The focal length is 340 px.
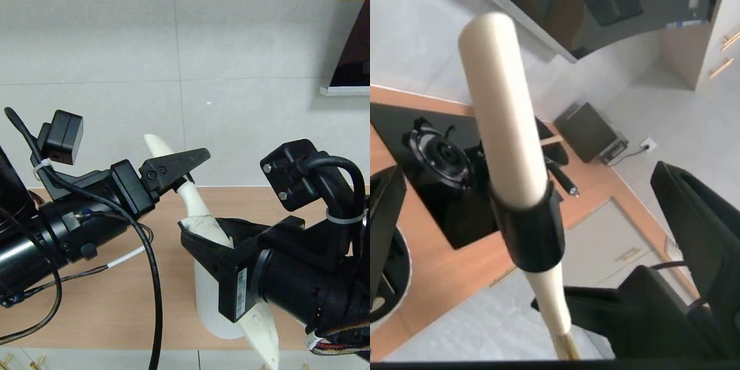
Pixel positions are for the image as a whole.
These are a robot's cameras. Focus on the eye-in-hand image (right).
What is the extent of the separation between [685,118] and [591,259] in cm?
113.7

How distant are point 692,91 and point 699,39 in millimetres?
797

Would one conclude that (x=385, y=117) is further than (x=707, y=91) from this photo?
No

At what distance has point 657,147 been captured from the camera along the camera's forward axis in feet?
7.846

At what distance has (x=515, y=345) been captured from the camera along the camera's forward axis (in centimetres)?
186.6

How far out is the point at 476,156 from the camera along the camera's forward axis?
0.962 meters

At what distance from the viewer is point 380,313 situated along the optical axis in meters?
0.237

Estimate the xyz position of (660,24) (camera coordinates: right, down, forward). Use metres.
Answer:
(0.344, -0.537, 1.169)

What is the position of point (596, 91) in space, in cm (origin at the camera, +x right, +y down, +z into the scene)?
(23.4, -55.0, 202.8)

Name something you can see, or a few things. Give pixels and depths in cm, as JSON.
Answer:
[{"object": "black cooktop", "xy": [435, 169], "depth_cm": 76.0}]

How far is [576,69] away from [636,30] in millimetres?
398

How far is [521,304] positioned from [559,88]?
53.02 inches

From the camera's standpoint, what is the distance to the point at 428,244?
601 mm

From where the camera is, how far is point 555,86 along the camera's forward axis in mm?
1544

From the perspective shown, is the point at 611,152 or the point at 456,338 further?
the point at 611,152

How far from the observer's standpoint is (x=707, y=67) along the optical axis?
77.45 inches

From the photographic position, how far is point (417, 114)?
86.9 cm

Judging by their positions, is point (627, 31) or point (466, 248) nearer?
point (466, 248)
